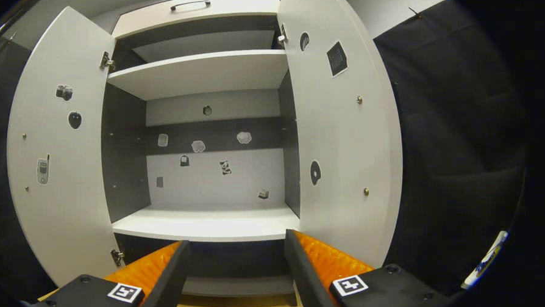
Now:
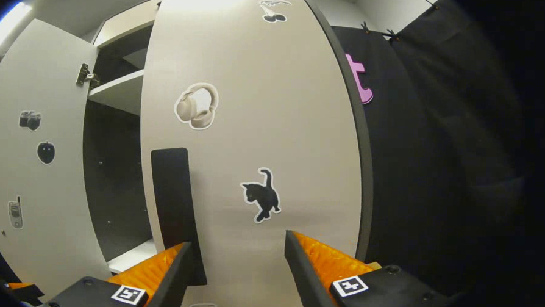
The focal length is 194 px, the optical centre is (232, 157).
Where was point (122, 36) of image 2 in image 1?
[136, 32]
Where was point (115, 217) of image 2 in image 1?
[120, 183]
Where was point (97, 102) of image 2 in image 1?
[112, 85]
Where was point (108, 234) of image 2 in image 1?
[114, 198]
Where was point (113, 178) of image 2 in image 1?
[120, 149]
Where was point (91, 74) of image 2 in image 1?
[110, 61]
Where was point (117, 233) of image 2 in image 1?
[121, 197]
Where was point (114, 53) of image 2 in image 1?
[126, 44]
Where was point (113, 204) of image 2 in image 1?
[119, 172]
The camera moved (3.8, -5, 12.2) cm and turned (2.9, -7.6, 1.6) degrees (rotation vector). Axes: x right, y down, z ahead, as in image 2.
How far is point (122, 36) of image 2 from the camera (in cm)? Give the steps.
In image 1: (136, 32)
Lens distortion: too large to triangulate
Estimated depth ~ 31.0 cm
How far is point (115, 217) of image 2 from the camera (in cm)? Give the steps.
In image 1: (120, 183)
Lens distortion: too large to triangulate
Estimated depth ~ 39.7 cm
